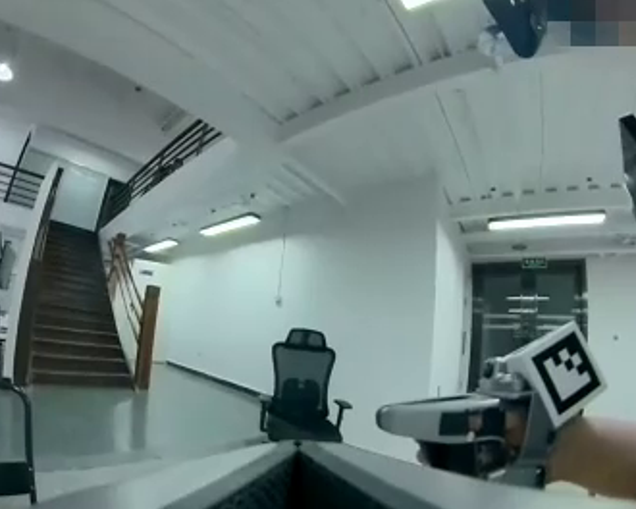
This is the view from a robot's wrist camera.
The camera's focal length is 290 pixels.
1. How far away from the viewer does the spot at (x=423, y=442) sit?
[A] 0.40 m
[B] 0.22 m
[B] 0.22 m
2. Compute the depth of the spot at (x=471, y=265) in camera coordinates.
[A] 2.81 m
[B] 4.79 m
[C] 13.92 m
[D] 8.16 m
[B] 4.79 m
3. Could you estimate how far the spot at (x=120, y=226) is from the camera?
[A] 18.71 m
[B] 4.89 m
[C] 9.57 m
[B] 4.89 m
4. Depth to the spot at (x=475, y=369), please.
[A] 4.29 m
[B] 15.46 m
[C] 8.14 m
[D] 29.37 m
[A] 4.29 m
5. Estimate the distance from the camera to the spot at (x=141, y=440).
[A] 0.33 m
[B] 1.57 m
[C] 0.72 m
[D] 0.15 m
[B] 1.57 m
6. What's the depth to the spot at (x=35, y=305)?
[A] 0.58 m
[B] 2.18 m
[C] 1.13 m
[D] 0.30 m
[B] 2.18 m
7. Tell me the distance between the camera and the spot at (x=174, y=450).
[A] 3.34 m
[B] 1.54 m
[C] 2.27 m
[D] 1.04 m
[B] 1.54 m
